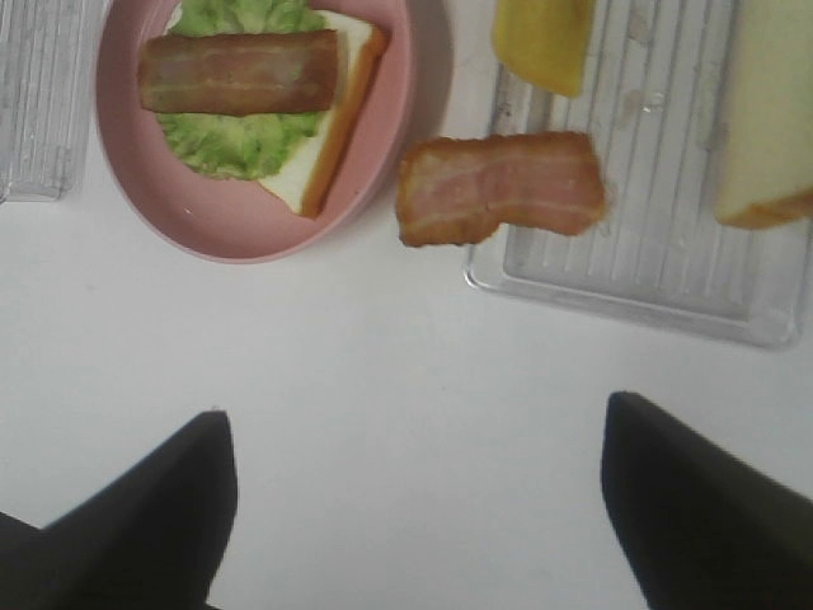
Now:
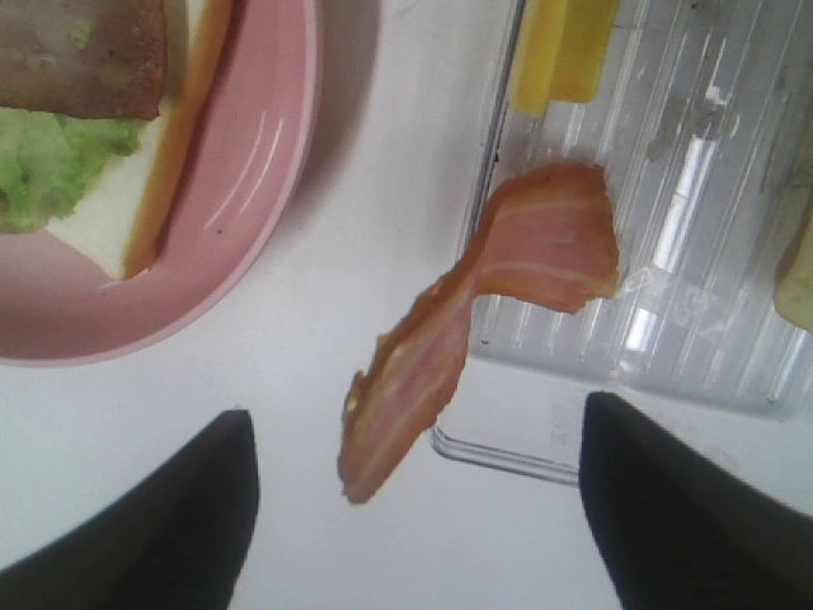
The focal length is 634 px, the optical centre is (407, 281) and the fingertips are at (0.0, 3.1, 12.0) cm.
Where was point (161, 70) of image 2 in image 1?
[333, 85]
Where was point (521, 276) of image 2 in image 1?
[540, 210]
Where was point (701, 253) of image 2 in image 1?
[663, 190]
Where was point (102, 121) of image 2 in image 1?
[300, 116]
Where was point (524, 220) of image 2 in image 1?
[537, 168]
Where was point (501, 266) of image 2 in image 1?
[524, 202]
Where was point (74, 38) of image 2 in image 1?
[292, 75]
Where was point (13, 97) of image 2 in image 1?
[259, 107]
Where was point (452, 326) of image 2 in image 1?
[472, 180]
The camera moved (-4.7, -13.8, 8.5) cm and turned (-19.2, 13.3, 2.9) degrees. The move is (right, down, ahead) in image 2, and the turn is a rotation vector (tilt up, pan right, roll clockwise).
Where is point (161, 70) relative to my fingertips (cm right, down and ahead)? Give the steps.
In image 1: (333, 85)
Lens distortion: small
With the camera's turn undone = (333, 85) rotated by (19.2, -13.3, -2.9) degrees = (126, -202)
Shift in y = -202 − 70 = -272 px
Pixels from centre = -202 − 281 = -483 px
Depth = (focal length × move down − pixels from centre × move ahead) ÷ shift = (634 × (-13.8) − (-483) × 8.5) ÷ (-272) = (-8749.2 − (-4105.5)) ÷ (-272) = -4643.7 ÷ (-272) = 17.1 cm
Right of the camera ≈ -6.5 cm
Down from the camera ≈ -5.6 cm
Offset = (right, down, depth) − fingertips = (-6.5, -5.6, 17.1) − (0.0, 3.1, 12.0) = (-6.5, -8.7, 5.1) cm
Is that point where the fingertips would close? no
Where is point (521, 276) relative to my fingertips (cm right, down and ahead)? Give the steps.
In image 1: (540, 210)
Lens distortion: small
With the camera's turn undone = (540, 210) rotated by (19.2, -13.3, -2.9) degrees = (386, -23)
Shift in y = -23 − 276 = -299 px
Pixels from centre = -23 − 281 = -304 px
Depth = (focal length × move down − pixels from centre × move ahead) ÷ shift = (634 × (-13.8) − (-304) × 8.5) ÷ (-299) = (-8749.2 − (-2584)) ÷ (-299) = -6165.2 ÷ (-299) = 20.6 cm
Right of the camera = (x − centre x) × depth ÷ focal length = (521 − 407) × 20.6 ÷ 634 = 3.7 cm
Down from the camera = (y − centre y) × depth ÷ focal length = (276 − 281) × 20.6 ÷ 634 = -0.2 cm
Offset = (right, down, depth) − fingertips = (3.7, -0.2, 20.6) − (0.0, 3.1, 12.0) = (3.7, -3.3, 8.6) cm
Is that point where the fingertips would close? no
